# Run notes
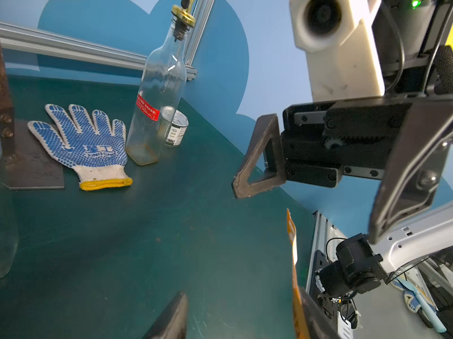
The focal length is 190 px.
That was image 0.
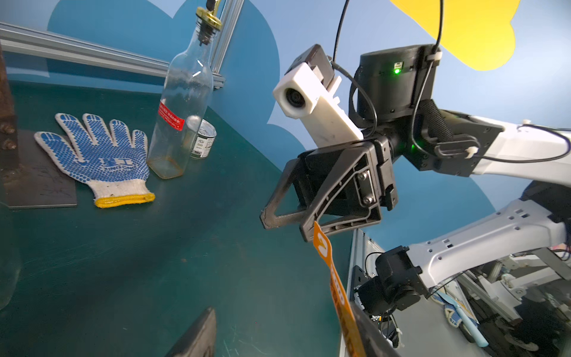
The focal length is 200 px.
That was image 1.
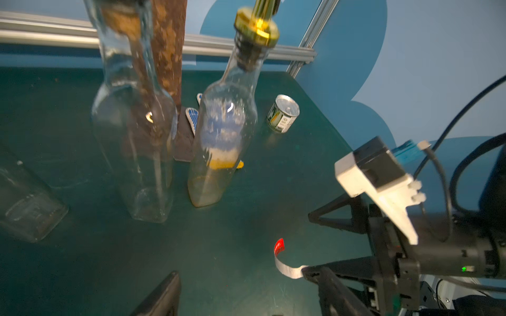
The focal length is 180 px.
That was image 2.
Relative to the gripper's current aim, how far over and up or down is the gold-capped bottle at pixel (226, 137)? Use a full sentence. Getting the TCP in line with the gold-capped bottle at pixel (226, 137) takes 2.5 cm left and 3.4 cm up.
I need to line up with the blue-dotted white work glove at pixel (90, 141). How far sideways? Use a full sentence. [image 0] To be in line with the blue-dotted white work glove at pixel (90, 141), the fingertips should slide 27.0 cm left.
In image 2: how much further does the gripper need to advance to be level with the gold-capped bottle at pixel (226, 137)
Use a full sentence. The forward distance from the fingertips along the gripper's axis to the gold-capped bottle at pixel (226, 137) is 11.9 cm.
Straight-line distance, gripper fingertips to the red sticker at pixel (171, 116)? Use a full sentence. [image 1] The straight-line distance between the gripper tips and the red sticker at pixel (171, 116) is 32.2 cm.
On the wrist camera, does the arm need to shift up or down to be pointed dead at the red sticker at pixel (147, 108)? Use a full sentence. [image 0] From the wrist cam's viewpoint, getting the tool on the red sticker at pixel (147, 108) means going up.
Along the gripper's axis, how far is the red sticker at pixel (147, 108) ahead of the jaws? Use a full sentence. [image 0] The forward offset of the red sticker at pixel (147, 108) from the gripper's fingertips along the approach axis is 28.2 cm.
